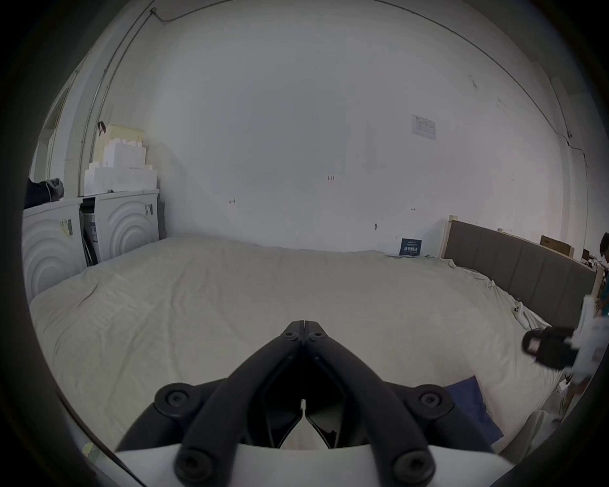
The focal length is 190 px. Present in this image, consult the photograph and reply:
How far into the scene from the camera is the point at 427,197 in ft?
3.690

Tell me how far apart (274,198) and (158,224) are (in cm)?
102.1

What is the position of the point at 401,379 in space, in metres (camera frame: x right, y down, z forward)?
(0.203, 0.286, 0.284)

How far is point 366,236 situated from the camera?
1.206 meters

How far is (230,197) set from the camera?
1.161 metres

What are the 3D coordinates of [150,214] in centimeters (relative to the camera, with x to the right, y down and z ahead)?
(-108.5, -19.8, 99.4)

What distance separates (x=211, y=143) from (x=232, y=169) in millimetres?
270

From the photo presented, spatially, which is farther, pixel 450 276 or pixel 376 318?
pixel 450 276

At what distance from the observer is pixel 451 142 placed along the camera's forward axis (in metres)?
1.000

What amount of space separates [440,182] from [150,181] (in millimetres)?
2138

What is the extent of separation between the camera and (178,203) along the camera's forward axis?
1.178 metres

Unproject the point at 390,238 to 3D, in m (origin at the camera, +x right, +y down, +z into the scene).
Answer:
(0.603, -0.035, 1.205)

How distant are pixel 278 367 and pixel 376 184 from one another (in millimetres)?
1240

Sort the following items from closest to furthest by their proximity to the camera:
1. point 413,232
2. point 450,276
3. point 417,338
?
point 417,338
point 450,276
point 413,232

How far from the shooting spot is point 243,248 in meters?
1.041

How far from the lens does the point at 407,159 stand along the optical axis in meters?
1.067

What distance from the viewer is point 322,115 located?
1010 mm

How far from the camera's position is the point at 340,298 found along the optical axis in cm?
59.3

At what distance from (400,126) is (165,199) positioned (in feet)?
6.038

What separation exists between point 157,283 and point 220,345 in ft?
1.281

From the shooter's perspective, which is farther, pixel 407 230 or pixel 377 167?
pixel 407 230

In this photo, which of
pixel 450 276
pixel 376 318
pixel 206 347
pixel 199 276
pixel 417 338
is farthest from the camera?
pixel 450 276
